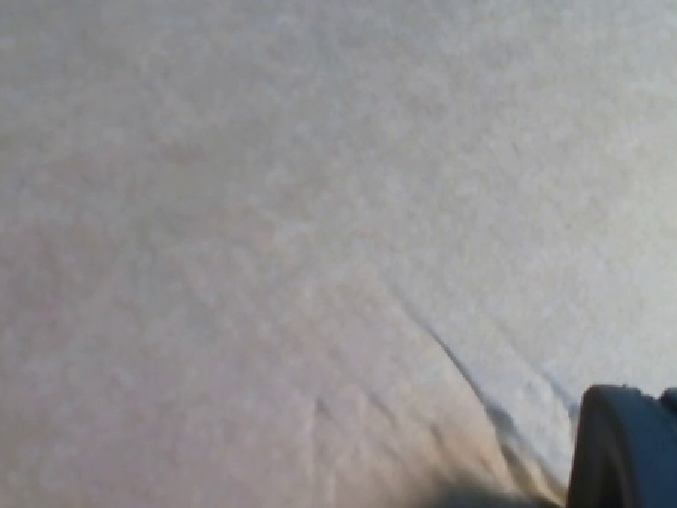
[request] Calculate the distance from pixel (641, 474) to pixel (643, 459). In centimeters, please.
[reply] About 0.4 centimeters.
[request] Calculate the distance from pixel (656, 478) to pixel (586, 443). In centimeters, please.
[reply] About 1.6 centimeters.
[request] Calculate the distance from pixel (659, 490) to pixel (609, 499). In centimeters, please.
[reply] About 0.6 centimeters.
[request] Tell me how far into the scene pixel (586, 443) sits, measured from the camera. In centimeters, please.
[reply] About 11.0 centimeters.
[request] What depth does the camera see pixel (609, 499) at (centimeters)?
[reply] About 9.6 centimeters.
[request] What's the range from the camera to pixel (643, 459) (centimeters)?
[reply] About 9.8 centimeters.
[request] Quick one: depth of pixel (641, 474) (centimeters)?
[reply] About 9.4 centimeters.
